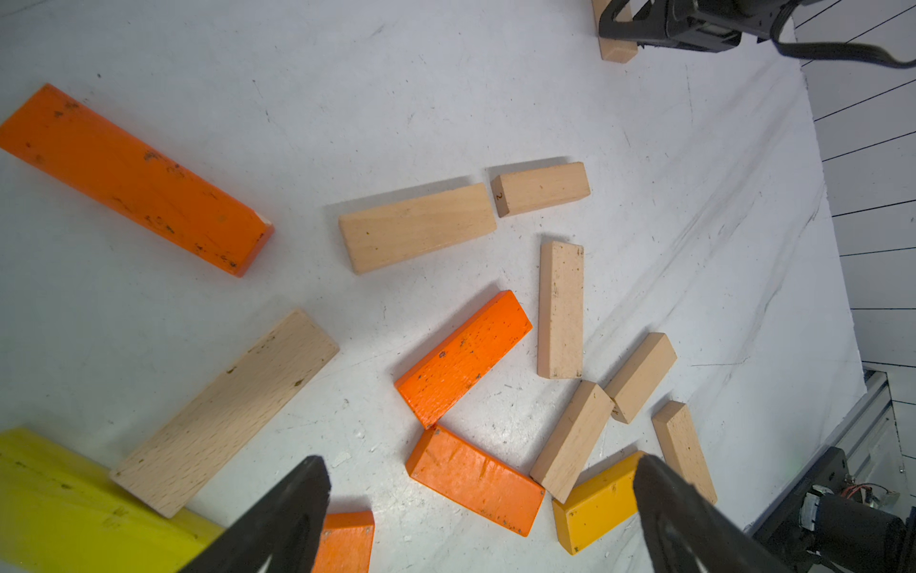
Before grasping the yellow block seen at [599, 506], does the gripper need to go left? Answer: no
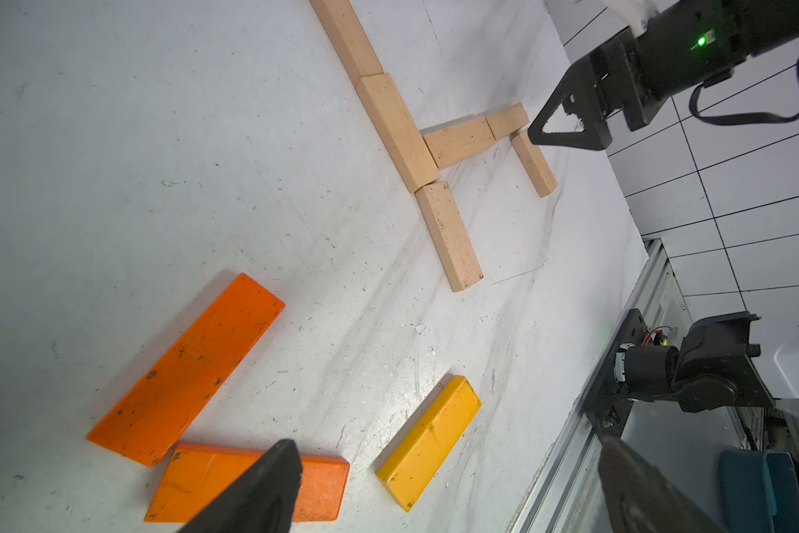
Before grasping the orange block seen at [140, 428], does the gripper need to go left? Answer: yes
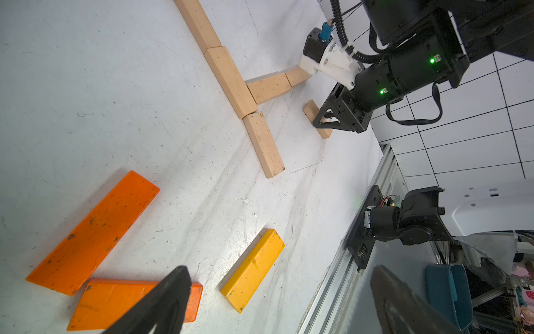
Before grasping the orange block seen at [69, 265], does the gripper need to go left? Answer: yes
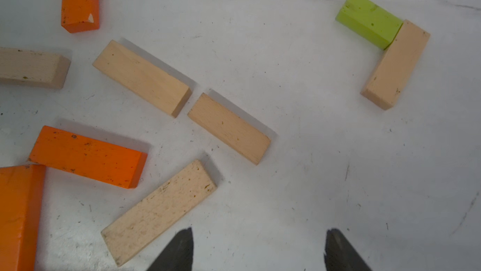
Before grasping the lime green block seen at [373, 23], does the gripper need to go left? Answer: no
